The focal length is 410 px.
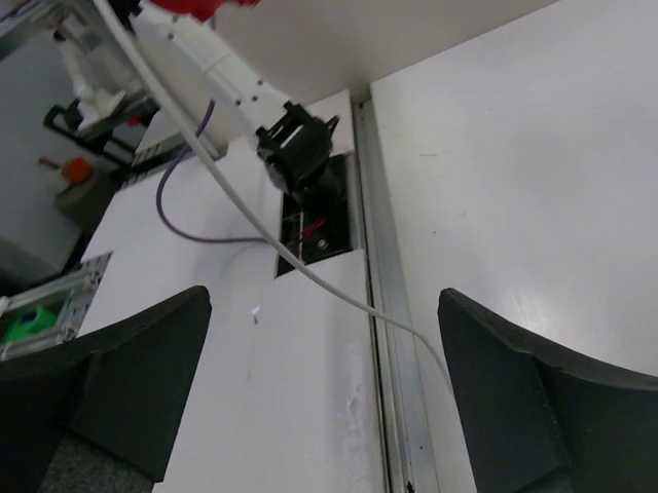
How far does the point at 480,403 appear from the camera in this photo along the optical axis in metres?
0.105

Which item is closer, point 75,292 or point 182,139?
point 75,292

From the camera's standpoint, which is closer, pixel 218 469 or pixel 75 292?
pixel 218 469

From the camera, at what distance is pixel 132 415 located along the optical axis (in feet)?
0.307

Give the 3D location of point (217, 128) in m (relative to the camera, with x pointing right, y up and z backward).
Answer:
(-0.242, 0.230, -0.806)

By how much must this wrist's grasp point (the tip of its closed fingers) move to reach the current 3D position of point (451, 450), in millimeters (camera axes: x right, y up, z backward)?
(99, -150, -179)

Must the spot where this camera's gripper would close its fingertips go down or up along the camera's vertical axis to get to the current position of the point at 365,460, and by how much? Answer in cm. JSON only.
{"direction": "down", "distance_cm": 16.8}

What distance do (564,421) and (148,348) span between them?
0.092 m

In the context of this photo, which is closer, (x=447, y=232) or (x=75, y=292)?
(x=447, y=232)

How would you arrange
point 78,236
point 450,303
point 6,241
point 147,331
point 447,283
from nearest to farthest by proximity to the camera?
1. point 147,331
2. point 450,303
3. point 447,283
4. point 6,241
5. point 78,236

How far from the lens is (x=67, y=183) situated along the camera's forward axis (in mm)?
2599

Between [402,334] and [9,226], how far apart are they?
2803mm

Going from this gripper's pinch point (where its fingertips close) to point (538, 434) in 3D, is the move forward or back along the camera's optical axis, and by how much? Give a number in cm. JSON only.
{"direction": "back", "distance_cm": 7.5}

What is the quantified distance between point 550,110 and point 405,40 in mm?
304

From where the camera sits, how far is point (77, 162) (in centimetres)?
242.8

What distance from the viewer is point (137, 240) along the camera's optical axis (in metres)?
0.769

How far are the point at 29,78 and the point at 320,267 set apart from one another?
2.941 m

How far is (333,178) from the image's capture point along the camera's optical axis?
54.3 centimetres

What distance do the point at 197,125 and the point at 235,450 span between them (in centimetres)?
60.2

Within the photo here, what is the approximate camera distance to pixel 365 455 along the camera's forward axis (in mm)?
347

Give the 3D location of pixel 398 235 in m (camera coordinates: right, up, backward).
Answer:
(0.074, 0.010, -0.494)

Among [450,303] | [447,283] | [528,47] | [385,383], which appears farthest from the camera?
[528,47]

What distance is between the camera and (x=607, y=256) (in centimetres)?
36.8

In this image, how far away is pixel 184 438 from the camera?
0.442 meters

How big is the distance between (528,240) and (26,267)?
2987mm

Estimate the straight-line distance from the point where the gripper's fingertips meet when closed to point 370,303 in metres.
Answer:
0.310

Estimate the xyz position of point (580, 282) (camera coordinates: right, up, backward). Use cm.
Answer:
(22.0, -3.6, -36.4)
